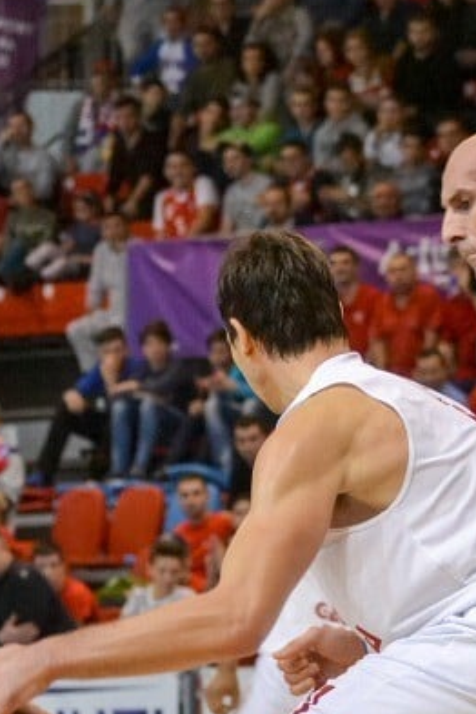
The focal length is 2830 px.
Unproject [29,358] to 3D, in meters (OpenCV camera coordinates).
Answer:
(-1.64, 0.02, 22.45)

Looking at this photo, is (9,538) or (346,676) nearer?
(346,676)

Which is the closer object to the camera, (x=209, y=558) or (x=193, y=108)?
(x=209, y=558)

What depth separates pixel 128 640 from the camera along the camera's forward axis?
4823mm

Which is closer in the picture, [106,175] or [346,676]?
[346,676]

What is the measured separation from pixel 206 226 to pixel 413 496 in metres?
15.8

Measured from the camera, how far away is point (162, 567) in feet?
50.7

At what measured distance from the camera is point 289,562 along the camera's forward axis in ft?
16.1

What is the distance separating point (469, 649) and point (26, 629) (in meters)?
11.0

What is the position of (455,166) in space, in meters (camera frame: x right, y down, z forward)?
(0.44, -0.39, 5.79)

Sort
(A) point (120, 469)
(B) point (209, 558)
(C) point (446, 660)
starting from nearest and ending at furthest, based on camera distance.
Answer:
(C) point (446, 660) < (B) point (209, 558) < (A) point (120, 469)

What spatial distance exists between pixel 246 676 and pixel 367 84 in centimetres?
784

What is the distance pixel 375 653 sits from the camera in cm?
532

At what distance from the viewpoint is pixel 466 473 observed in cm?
524

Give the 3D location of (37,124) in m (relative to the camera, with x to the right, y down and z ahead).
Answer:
(-1.80, -2.08, 25.53)

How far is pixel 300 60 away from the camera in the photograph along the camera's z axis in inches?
891

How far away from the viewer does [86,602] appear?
1687 cm

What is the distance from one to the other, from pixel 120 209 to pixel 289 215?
2.83 meters

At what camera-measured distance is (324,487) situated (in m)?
5.02

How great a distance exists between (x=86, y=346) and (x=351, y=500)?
15.9m

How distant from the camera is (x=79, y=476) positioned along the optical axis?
20.8m

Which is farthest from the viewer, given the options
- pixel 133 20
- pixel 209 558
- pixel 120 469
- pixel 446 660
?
pixel 133 20

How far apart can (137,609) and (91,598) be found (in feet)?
4.25
